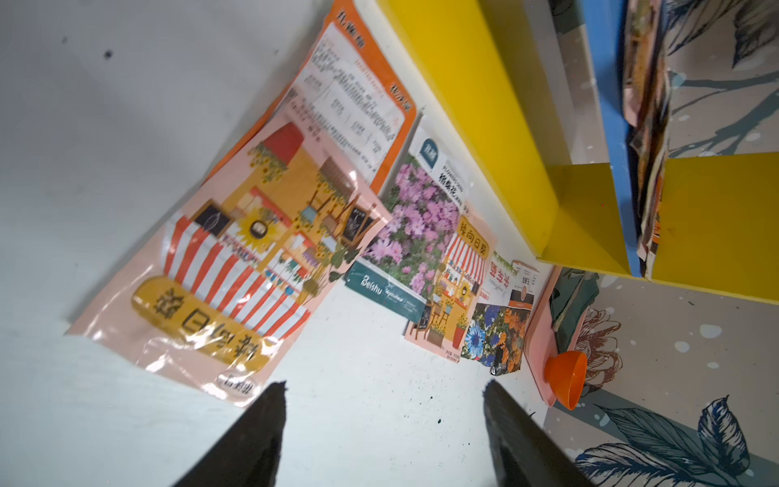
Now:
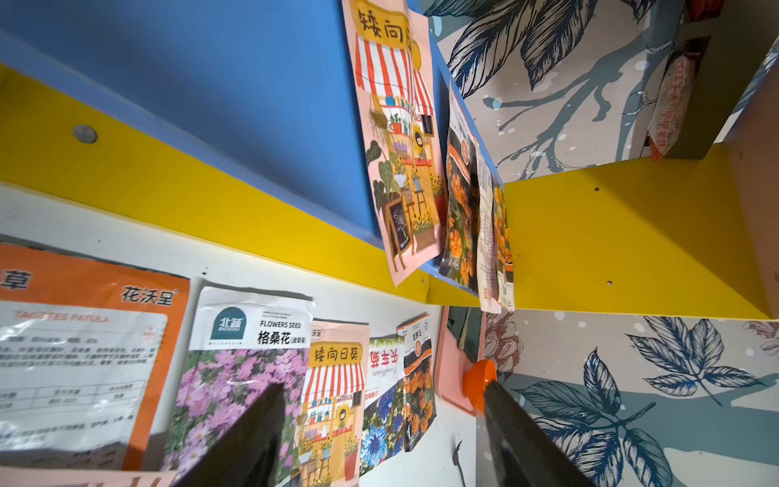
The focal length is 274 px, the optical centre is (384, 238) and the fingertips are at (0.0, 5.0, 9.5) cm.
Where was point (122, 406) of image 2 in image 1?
[374, 159]
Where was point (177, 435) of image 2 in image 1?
[390, 202]
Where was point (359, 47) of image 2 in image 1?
out of view
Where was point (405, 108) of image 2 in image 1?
out of view
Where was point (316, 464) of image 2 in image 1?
[440, 312]
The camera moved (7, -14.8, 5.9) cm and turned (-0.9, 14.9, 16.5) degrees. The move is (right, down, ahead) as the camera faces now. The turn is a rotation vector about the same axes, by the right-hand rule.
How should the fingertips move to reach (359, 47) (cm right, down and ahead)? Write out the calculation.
Match in image 1: out of view, so can't triangulate
Estimated depth: about 14.5 cm
Right of the camera: about -1.3 cm
Down from the camera: about -9.4 cm
Offset = (right, down, depth) - fingertips = (-1.3, -9.4, 14.5) - (0.0, 5.0, 9.5) = (-1.3, -14.4, 5.0) cm
Would the fingertips close on that exact spot? no
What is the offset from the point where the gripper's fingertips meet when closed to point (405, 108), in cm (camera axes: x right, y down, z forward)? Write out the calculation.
Match in image 1: out of view, so can't triangulate
Estimated depth: about 17.0 cm
Right of the camera: about 1.3 cm
Down from the camera: about -7.5 cm
Offset = (right, down, depth) - fingertips = (1.3, -7.5, 17.0) - (0.0, 5.0, 9.5) = (1.3, -12.5, 7.5) cm
Would the fingertips close on that exact spot? no
